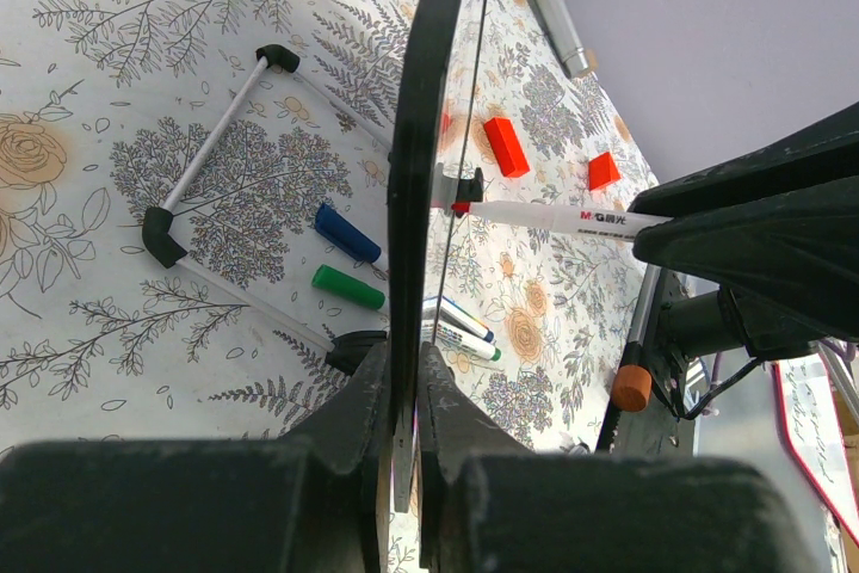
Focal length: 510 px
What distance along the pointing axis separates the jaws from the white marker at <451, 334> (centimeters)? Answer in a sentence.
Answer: Along the gripper's pointing direction, the white marker at <451, 334> lies ahead of the fingertips by 9.9 centimetres.
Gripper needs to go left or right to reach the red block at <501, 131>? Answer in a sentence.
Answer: Compared with the jaws, the red block at <501, 131> is off to the right.
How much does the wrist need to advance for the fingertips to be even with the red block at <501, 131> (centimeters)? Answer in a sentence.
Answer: Only counting the approach direction, the red block at <501, 131> is forward of the fingertip plane by 30.0 centimetres.
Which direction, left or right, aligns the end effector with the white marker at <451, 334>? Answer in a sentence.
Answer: With the gripper as reference, the white marker at <451, 334> sits to the right.
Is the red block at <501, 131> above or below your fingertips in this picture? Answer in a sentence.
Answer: The red block at <501, 131> appears above the fingertips in the picture.
